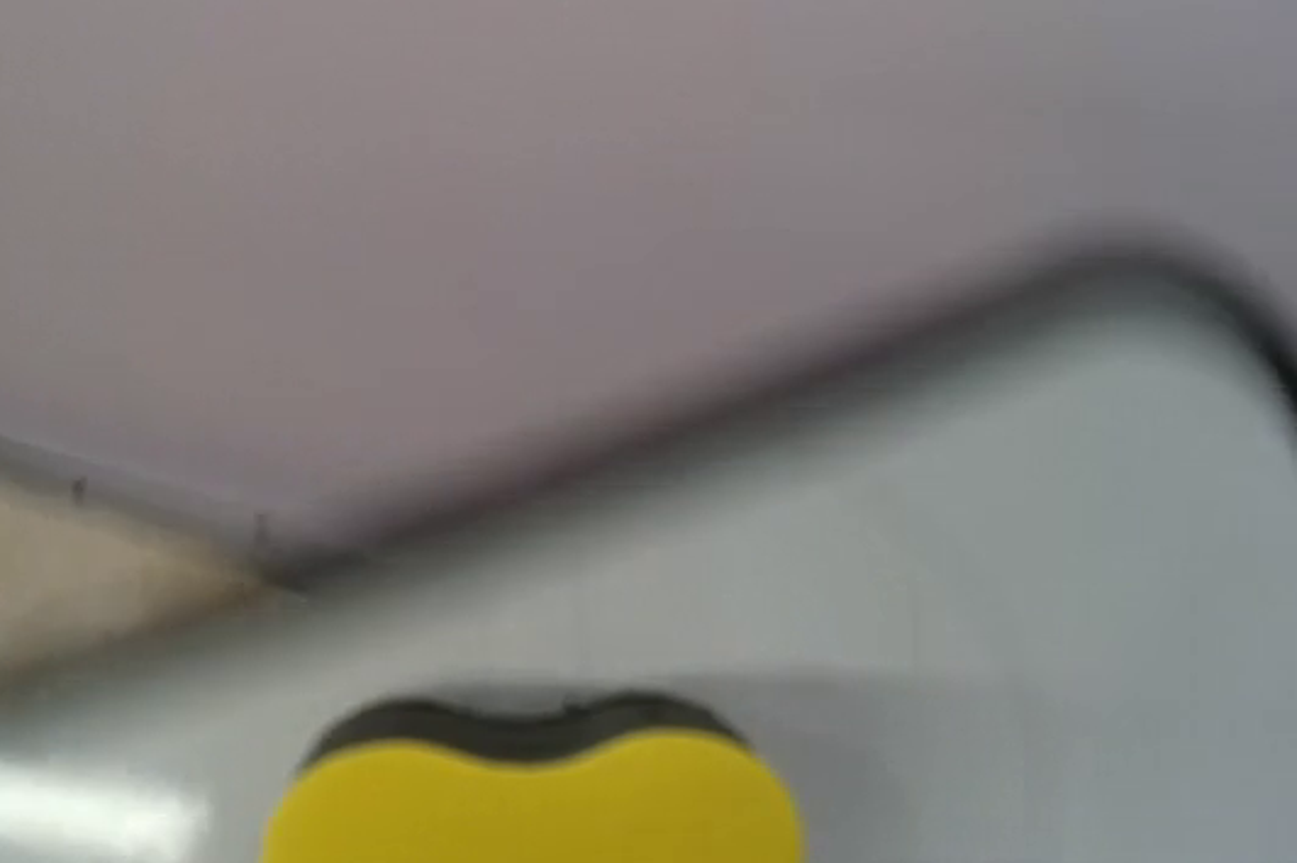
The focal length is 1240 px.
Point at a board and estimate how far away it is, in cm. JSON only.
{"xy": [1005, 569], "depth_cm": 10.8}
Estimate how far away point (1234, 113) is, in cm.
25.2
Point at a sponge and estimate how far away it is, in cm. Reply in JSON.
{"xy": [535, 837], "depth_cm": 8.0}
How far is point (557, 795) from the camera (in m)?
0.081
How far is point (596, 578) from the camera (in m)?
0.104
